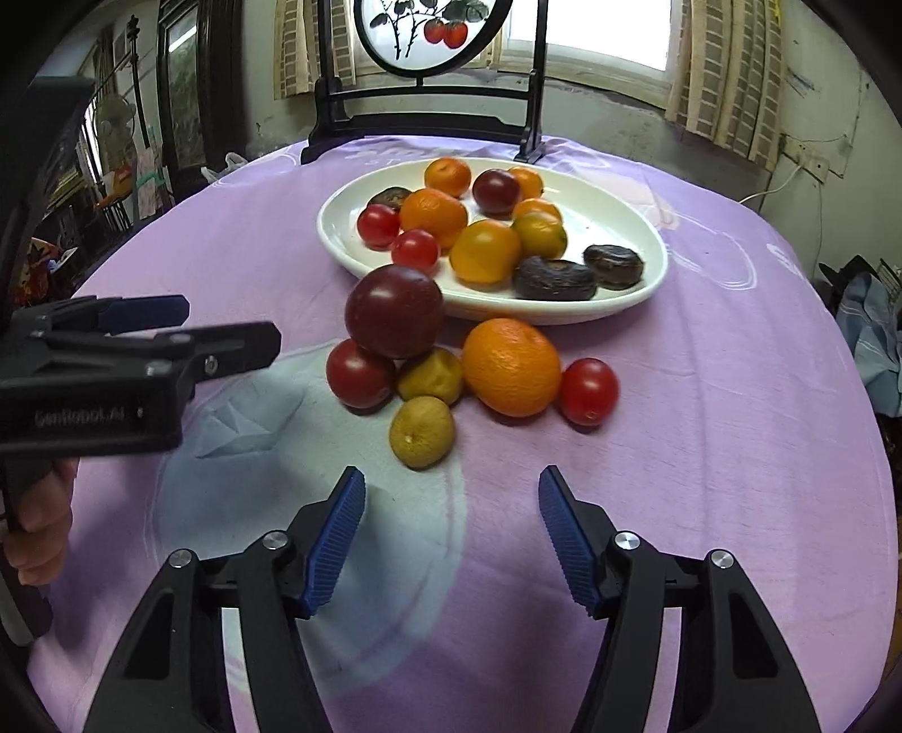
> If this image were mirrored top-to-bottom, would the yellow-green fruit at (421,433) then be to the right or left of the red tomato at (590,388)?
left
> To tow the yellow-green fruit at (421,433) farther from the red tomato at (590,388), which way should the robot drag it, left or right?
left
